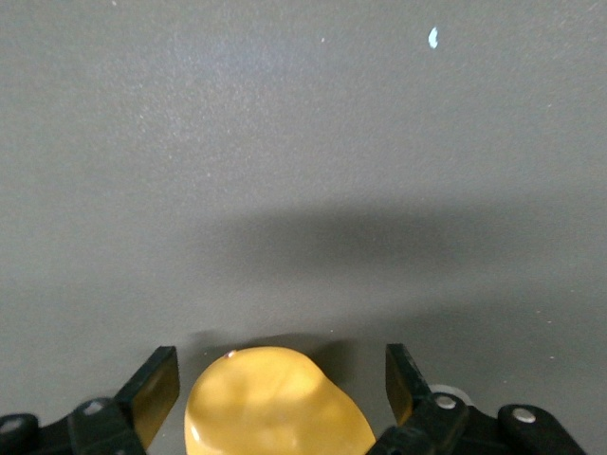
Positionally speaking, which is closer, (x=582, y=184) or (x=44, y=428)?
(x=44, y=428)

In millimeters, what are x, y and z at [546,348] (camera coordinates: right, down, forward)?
(112, 54, 169)

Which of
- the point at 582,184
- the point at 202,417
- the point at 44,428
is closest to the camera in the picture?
the point at 44,428

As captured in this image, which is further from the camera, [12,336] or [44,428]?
[12,336]

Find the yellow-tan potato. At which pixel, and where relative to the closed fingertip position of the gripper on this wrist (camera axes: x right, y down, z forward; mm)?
(276, 403), offset (-1, 2, -27)

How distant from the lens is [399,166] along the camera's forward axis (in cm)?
15.5

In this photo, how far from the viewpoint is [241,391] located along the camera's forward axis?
0.140 meters

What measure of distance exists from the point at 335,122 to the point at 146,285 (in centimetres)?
11.0

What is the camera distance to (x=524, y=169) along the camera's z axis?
0.155 metres

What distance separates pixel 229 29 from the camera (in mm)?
146

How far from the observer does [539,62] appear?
14.7cm

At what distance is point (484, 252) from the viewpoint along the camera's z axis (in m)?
0.161

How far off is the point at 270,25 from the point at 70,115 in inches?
3.58

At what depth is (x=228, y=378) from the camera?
144 mm

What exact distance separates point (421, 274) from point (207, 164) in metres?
0.105

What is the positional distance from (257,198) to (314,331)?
0.214 ft

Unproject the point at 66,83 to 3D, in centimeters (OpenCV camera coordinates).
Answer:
(-9.9, -6.1, 15.0)

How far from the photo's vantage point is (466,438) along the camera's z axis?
0.098 m
